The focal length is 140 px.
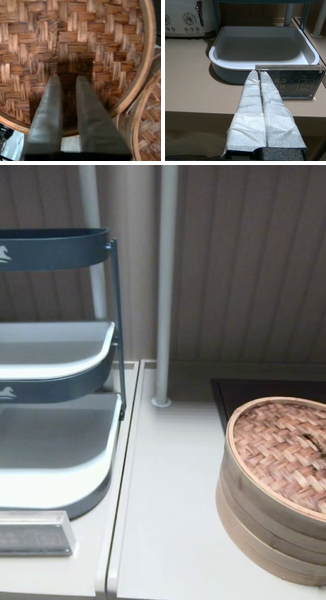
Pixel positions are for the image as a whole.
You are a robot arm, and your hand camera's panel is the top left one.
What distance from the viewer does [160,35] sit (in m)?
0.35

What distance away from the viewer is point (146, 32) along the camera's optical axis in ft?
0.70

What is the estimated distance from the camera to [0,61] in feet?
0.59

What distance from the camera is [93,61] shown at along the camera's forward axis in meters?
0.20

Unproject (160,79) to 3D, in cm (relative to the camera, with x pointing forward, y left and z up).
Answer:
(23.4, -11.6, 0.2)

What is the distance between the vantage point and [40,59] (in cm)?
18.7

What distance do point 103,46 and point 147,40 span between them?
0.206ft

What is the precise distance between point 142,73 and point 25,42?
165 mm

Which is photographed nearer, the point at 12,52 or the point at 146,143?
the point at 12,52

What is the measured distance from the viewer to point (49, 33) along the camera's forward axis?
0.603 ft

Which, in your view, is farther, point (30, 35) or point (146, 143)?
point (146, 143)

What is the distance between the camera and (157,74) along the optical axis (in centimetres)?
22.3

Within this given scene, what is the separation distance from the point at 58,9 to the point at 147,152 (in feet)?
0.84

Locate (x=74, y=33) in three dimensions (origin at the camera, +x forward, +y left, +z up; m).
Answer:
(0.191, 0.008, 0.062)

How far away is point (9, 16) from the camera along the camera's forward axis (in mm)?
172

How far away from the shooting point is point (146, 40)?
21.6cm

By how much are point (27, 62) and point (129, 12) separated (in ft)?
0.50

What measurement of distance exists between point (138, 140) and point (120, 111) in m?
0.07

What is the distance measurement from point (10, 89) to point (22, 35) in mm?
75

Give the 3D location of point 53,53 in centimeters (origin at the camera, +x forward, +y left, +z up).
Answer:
(18.9, 3.6, 3.5)
